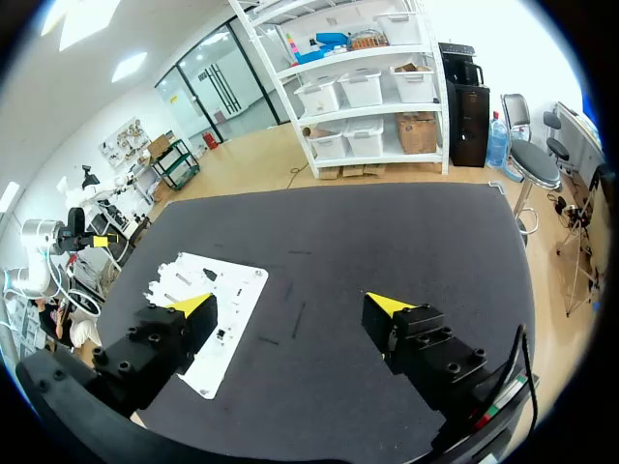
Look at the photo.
Length of the straight line joining the board at (233, 320) and the spot at pixel (255, 281) (cm)? 8 cm
The spot at pixel (212, 90) further away than the spot at pixel (255, 281)? (yes/no) yes
Which of the board at (233, 320) and the spot at pixel (137, 229) is at the greater distance from the camera? the spot at pixel (137, 229)
Tell me how far into the scene the spot at pixel (173, 169) sits, measured from the camera. I need it in cm. 285 cm
